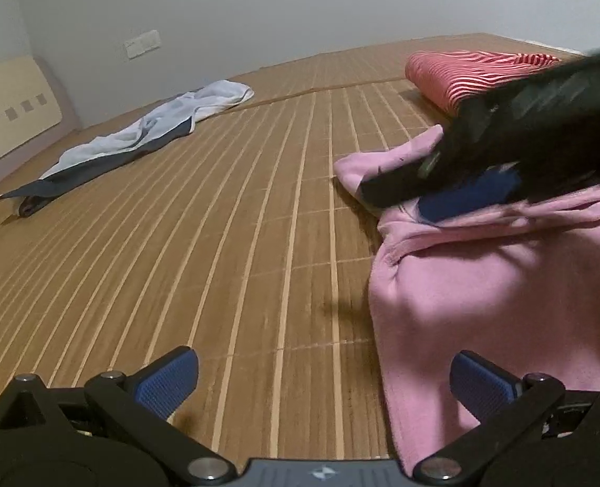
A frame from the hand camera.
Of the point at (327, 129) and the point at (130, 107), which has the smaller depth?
That's the point at (327, 129).

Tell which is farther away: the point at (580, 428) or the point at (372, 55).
I think the point at (372, 55).

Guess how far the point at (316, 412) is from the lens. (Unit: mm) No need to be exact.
The point at (316, 412) sits about 164 millimetres away.

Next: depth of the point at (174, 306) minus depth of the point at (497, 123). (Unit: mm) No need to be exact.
The point at (174, 306) is 144 millimetres farther back.

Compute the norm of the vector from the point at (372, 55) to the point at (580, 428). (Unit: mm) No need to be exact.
Around 1255 millimetres.

